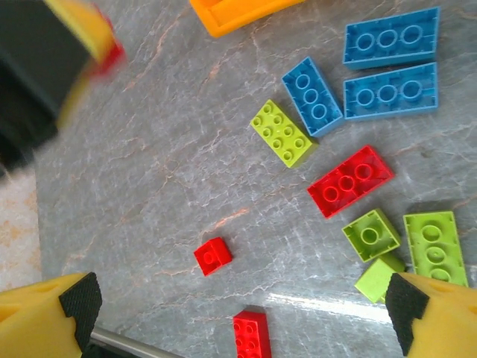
> Reading the picture downward from its upper edge, which comes last, the long blue lego near 405,37 or the lime brick near 371,234?
The lime brick
> When listing objects in order starting from the image's right edge, does the long blue lego near 405,37 come before or after the gripper?
Before
> From the camera's view, a person staring at the long blue lego near 405,37 hears 'look at the blue brick near 308,89'. Which way do they turn, right or left?
Left
> To get the blue brick near 308,89 farther from the gripper, should someone slide it left or right in the camera image?
Right
